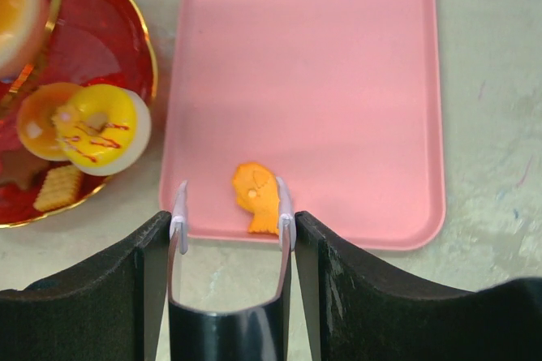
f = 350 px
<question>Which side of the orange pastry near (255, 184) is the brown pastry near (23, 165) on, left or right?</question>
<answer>Left</answer>
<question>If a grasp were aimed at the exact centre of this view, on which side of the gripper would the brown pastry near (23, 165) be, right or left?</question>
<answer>Left</answer>
